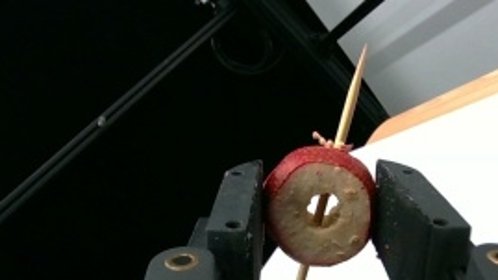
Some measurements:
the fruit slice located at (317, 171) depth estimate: 9 cm
